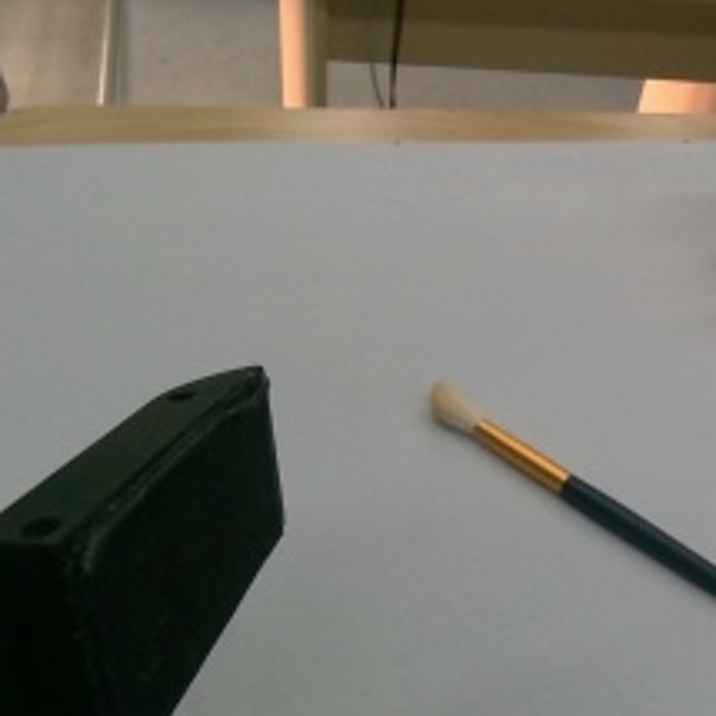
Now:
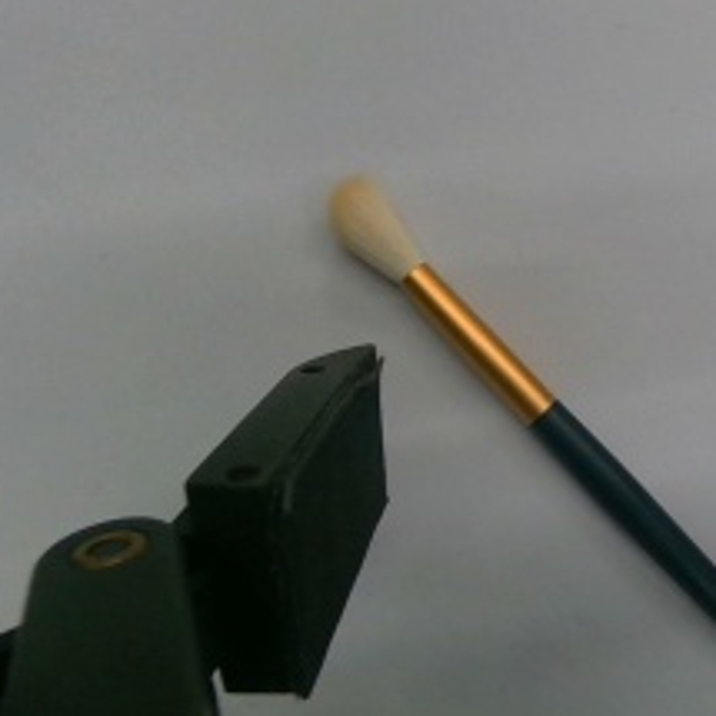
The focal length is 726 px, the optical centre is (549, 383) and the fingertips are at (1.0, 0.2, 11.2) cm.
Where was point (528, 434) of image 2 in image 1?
[559, 500]
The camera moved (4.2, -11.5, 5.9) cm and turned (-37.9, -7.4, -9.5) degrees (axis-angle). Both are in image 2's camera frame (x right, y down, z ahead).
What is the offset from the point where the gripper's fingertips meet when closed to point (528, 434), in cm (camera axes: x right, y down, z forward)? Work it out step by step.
In image 1: (559, 500)
Lens distortion: small
With the camera's turn undone = (559, 500) rotated by (37.9, 7.4, 9.5) degrees = (687, -6)
Parallax in y = -6 - 434 = -440 px
Pixels from centre = -6 - 383 = -389 px
Depth = (focal length * move down - pixels from centre * move ahead) / parallax = (726 * (-11.5) - (-389) * 5.9) / (-440) = (-8349 - (-2295.1)) / (-440) = -6053.9 / (-440) = 13.8 cm
Right of the camera = (x - centre x) * depth / focal length = (528 - 549) * 13.8 / 726 = -0.4 cm
Down from the camera = (y - centre y) * depth / focal length = (434 - 383) * 13.8 / 726 = 1.0 cm
From the fingertips = (right, down, depth) - fingertips = (-0.4, 1.0, 13.8) - (1.0, 0.2, 11.2) = (-1.4, 0.8, 2.6) cm
Is that point where the fingertips would close? no
